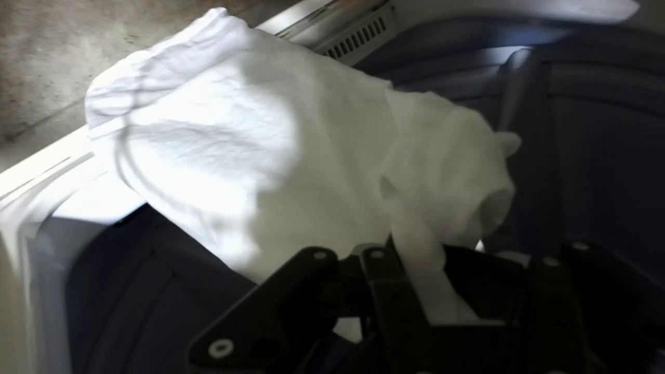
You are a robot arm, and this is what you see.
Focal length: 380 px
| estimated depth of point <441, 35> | 50.3cm |
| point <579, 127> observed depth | 50.9cm |
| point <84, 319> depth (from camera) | 38.5cm |
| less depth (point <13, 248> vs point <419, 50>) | Point <13, 248> |
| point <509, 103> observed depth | 50.6cm |
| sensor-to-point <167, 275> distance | 53.3cm |
